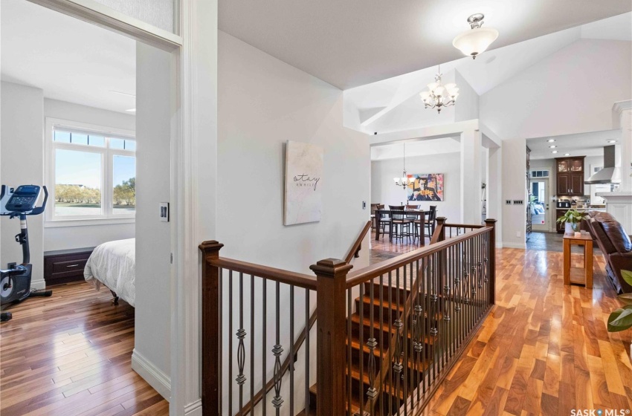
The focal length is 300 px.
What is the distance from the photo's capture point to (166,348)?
6.70 feet

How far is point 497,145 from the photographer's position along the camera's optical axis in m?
7.27

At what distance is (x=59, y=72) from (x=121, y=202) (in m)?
2.59

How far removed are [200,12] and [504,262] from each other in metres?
6.26

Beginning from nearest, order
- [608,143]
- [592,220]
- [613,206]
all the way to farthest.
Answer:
[592,220] < [613,206] < [608,143]

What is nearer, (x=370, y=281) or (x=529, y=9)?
(x=370, y=281)

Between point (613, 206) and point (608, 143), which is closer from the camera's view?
point (613, 206)

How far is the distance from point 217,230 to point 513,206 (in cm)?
767

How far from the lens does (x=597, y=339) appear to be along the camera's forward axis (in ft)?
8.44

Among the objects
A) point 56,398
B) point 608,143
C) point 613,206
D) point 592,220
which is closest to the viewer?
point 56,398

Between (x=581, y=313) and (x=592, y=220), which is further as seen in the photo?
(x=592, y=220)

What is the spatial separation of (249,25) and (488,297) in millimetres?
3673

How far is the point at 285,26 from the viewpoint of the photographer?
2396 millimetres

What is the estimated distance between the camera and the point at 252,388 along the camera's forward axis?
1.60 metres

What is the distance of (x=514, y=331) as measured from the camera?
9.04ft

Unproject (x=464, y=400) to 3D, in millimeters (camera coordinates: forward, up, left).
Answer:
(1849, -1203, -929)

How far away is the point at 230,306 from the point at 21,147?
15.0 feet

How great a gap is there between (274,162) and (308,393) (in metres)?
2.10

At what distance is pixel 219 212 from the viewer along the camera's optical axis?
2432 mm

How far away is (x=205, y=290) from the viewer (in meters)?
1.76

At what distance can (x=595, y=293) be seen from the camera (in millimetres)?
3793

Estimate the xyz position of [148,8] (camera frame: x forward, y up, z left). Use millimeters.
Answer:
(1566, 1059, 889)

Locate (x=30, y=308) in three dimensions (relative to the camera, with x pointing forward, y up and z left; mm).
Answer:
(3570, -1218, 3447)
